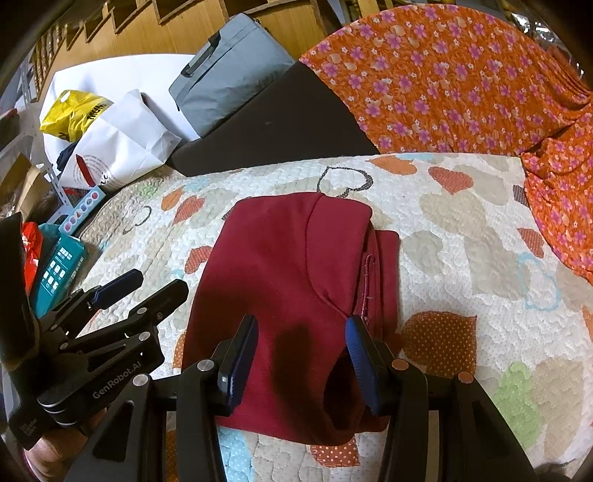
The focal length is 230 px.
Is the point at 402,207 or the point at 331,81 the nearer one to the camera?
the point at 402,207

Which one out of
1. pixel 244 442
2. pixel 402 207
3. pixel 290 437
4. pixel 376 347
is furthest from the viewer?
pixel 402 207

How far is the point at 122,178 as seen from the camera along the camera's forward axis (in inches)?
22.39

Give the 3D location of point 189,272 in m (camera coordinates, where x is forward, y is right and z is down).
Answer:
(0.346, -0.179, 0.016)

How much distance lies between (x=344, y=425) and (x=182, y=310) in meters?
0.262

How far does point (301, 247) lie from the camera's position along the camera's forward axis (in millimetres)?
219

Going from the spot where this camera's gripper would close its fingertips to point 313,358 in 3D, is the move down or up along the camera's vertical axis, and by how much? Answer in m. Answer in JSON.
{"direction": "down", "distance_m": 0.028}

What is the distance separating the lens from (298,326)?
16.5cm

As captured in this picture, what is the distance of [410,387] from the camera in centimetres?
6.1

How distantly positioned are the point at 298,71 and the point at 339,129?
16.9 cm

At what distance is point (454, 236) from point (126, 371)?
35.2 centimetres

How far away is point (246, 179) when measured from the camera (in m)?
0.498

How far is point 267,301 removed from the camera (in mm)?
189

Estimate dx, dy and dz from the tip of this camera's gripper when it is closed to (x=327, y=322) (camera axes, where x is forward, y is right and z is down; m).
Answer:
(0.031, 0.020, 0.007)

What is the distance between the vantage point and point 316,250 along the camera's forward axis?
0.683 feet

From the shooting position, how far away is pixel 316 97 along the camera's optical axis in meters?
0.415

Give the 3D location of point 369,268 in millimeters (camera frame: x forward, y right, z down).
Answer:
(187, 60, 5)

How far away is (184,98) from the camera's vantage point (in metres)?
0.501

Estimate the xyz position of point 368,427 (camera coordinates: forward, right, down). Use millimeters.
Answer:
(134, 53, 125)

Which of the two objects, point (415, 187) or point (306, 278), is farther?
point (415, 187)

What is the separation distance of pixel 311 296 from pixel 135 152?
760 millimetres

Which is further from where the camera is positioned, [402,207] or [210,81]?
[210,81]

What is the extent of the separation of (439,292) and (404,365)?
180 millimetres

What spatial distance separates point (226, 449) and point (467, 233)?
1.256 ft

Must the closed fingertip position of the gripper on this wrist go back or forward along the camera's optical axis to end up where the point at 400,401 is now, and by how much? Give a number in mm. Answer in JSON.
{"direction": "back", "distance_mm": 73}

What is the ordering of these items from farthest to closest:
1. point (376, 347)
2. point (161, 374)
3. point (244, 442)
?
point (161, 374), point (244, 442), point (376, 347)

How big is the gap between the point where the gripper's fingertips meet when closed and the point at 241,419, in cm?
8.6
